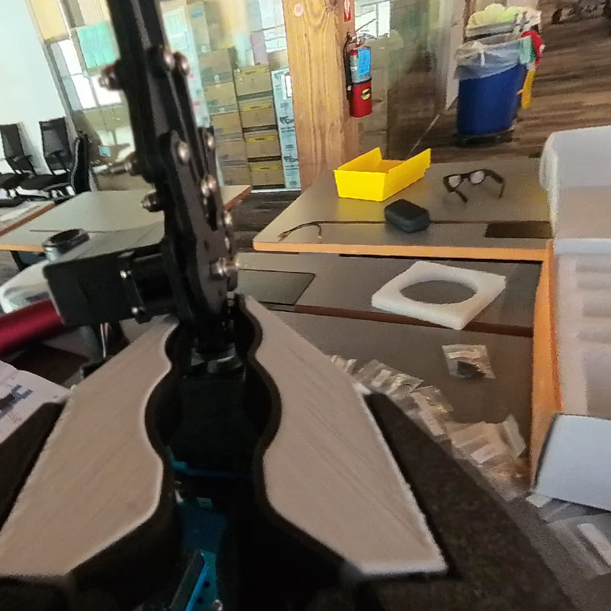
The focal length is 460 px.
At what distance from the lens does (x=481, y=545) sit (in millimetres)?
69

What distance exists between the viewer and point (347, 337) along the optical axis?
59.6cm

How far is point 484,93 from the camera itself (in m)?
4.66

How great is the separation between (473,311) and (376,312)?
11.2 cm

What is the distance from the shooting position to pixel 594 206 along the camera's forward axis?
27.65 inches

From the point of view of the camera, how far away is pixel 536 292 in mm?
601

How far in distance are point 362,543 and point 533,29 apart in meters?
5.56

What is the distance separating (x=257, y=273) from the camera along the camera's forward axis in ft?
2.55

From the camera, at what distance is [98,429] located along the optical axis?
78 millimetres

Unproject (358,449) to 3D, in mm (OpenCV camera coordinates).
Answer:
(9, 27, 83)

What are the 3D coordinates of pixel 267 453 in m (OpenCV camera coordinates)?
(-0.007, 0.027, 0.079)

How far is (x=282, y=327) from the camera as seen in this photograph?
0.12 metres

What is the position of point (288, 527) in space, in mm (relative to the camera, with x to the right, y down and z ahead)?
(-3, 34, 66)

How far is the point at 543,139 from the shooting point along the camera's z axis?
4.83 meters
